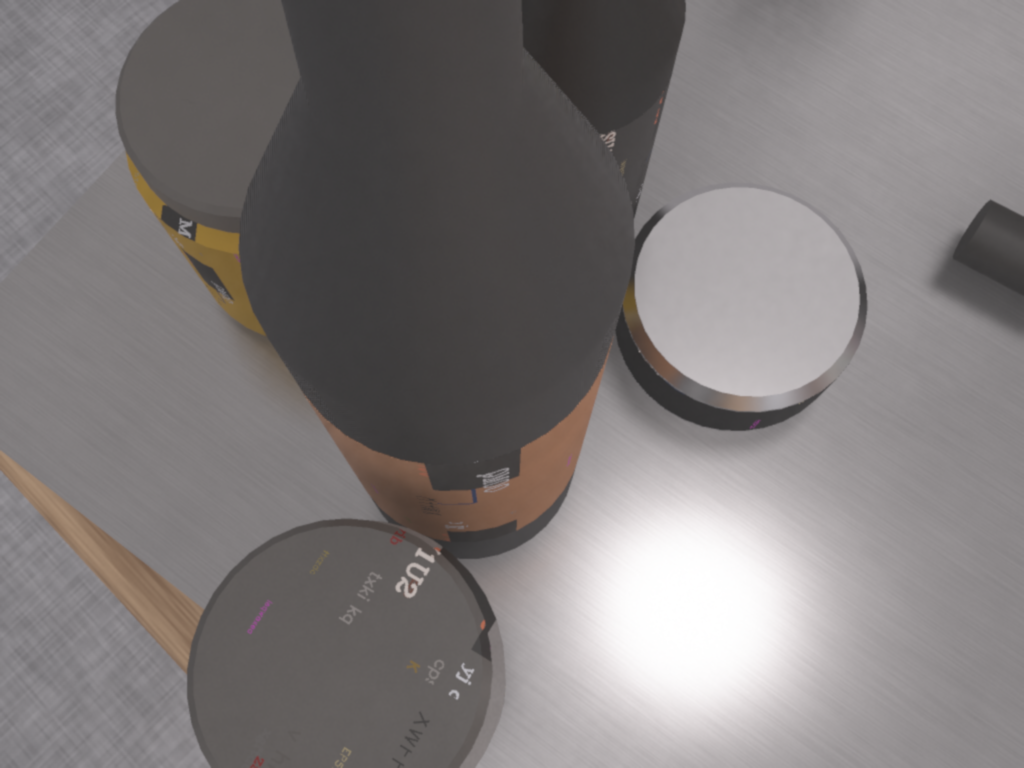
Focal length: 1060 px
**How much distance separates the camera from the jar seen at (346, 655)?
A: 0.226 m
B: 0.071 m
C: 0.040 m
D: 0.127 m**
A

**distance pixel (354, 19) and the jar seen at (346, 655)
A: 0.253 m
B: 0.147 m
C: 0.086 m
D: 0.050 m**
B

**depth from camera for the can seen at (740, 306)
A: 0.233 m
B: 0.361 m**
B

